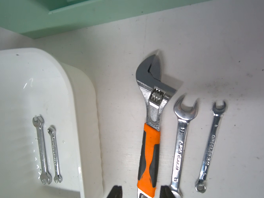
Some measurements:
Q: The medium combination wrench at x=180, y=143 - right of the hand or not?
(a) No
(b) Yes
A: (b) Yes
Q: The smallest wrench at x=55, y=155 - right of the hand or not?
(a) No
(b) Yes
A: (a) No
Q: The adjustable wrench at x=149, y=147 - right of the hand or not?
(a) Yes
(b) No
A: (a) Yes
